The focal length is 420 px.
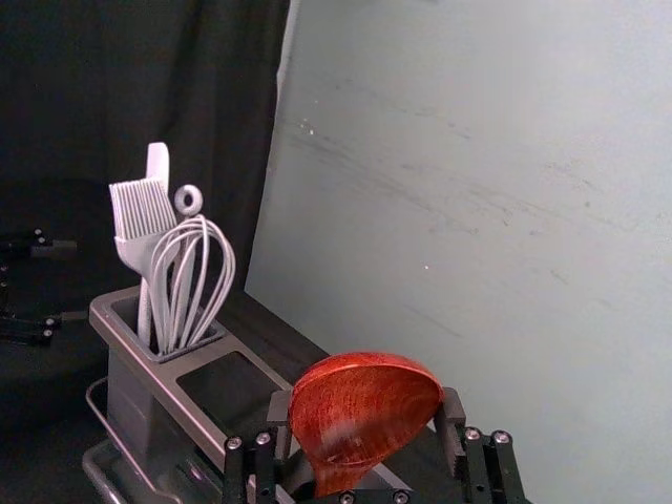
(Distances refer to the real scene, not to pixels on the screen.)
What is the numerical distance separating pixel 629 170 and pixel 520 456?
511 millimetres

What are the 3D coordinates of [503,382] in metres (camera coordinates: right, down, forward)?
(0.294, 0.228, 0.721)

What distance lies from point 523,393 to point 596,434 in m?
0.12

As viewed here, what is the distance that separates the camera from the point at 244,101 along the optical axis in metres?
0.82

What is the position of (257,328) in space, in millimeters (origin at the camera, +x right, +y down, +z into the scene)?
(-101, 98, 540)

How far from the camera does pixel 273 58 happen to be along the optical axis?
801 millimetres

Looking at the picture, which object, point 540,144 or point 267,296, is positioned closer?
point 540,144

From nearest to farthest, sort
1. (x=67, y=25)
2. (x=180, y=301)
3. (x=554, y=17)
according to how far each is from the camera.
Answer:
(x=180, y=301) < (x=554, y=17) < (x=67, y=25)

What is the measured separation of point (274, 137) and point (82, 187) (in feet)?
1.25

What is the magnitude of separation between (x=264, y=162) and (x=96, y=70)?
335 millimetres

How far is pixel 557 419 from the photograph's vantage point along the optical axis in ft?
2.24

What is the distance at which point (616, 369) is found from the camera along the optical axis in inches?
24.22

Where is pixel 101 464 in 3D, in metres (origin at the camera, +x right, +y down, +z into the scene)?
(-0.183, 0.166, 0.320)

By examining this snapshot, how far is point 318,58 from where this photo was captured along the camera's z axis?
31.04 inches

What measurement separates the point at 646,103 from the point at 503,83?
18.4cm

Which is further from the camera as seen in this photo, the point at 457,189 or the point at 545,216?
the point at 457,189

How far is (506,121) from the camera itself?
0.63m

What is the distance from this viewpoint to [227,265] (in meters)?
0.23

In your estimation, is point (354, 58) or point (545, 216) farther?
point (354, 58)

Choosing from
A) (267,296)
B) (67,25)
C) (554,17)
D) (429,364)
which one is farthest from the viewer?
(267,296)

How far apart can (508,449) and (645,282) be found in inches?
22.90

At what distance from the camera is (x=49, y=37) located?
2.061 feet

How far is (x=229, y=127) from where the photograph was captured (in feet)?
2.78
